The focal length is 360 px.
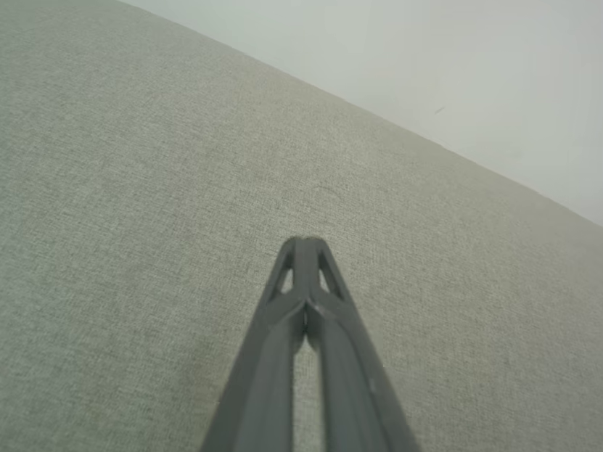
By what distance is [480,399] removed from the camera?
199 mm

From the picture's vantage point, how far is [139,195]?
0.197 meters

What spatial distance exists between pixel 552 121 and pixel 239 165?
2.099 ft

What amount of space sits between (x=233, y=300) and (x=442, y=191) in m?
0.238

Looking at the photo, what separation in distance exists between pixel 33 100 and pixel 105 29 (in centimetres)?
15.2

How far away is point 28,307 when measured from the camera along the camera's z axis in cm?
14.3

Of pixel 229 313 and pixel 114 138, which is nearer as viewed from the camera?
pixel 229 313

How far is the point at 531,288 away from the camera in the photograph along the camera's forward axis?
0.281 m

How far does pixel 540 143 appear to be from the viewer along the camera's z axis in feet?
2.154

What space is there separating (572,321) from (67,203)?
0.349 meters

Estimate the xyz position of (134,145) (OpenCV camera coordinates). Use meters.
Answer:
(-0.105, -0.051, 0.220)

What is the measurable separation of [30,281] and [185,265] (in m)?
0.067

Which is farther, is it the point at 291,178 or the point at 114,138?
the point at 291,178

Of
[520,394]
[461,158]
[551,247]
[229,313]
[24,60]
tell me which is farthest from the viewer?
[461,158]

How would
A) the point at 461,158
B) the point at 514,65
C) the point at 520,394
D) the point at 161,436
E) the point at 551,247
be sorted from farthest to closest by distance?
the point at 514,65, the point at 461,158, the point at 551,247, the point at 520,394, the point at 161,436

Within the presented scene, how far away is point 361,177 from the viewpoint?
291 millimetres

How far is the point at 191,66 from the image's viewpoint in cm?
32.6

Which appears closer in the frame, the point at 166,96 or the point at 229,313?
the point at 229,313

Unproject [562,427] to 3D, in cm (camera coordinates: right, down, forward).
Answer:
(15.1, 11.7, 20.9)

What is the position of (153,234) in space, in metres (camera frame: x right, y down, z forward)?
(-0.077, 0.004, 0.185)

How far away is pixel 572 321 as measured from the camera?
0.894ft

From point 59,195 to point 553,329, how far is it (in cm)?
32.8

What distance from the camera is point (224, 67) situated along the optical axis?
355mm
